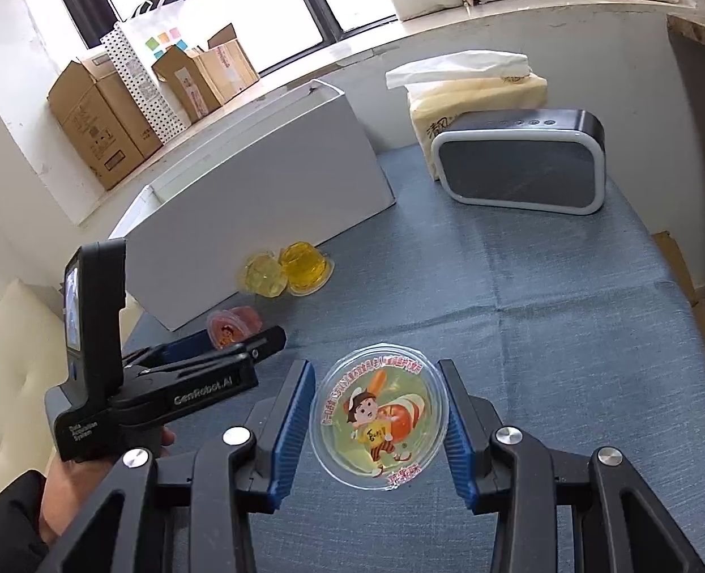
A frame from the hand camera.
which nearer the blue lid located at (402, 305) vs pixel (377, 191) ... Not in frame.
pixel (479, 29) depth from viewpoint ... 0.343 meters.
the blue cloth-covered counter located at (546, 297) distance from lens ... 0.190 meters.
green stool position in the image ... Not in view.
